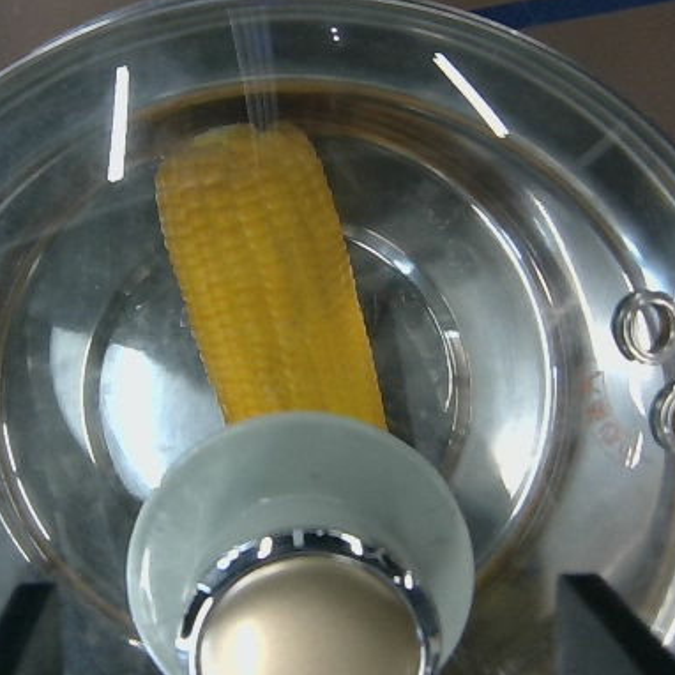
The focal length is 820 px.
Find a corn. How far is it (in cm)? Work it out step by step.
Location: (250, 221)
Opposite edges: (186, 305), (348, 266)
Size in pixels = sqrt((348 - 186)**2 + (305 - 266)**2) = 167 px
True size ~ 4.9 cm
Depth = focal length * true size / size in pixels = 820 * 4.9 / 167 = 24.1 cm
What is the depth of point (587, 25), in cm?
30.5
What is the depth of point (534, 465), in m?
0.275
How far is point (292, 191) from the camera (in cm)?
22.7
